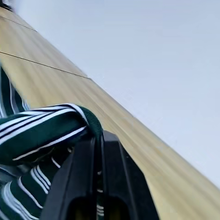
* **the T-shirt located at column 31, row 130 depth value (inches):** 3.2
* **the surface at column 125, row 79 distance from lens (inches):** 28.8
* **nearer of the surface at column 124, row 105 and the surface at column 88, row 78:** surface at column 124, row 105
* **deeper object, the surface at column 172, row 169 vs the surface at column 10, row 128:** surface at column 172, row 169
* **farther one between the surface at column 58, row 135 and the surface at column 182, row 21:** surface at column 182, row 21
